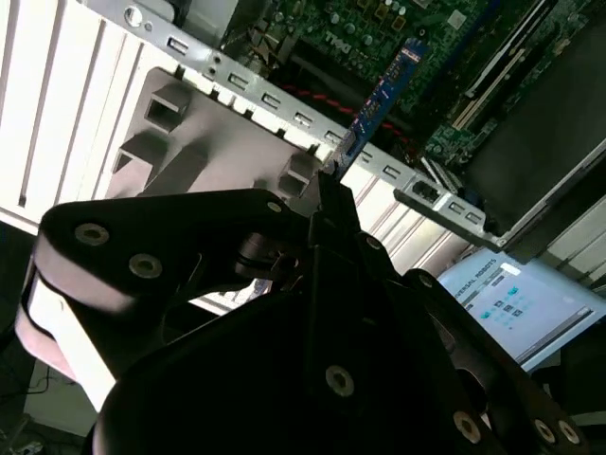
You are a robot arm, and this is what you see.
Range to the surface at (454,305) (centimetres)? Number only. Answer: 11.8
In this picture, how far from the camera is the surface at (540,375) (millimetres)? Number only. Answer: 1164
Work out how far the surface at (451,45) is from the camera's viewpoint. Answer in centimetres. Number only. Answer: 34.2
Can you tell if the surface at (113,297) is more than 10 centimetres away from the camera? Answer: No.
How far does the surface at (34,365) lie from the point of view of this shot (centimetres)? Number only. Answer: 182.0
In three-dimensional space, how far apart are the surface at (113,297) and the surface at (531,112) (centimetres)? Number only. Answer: 37.8
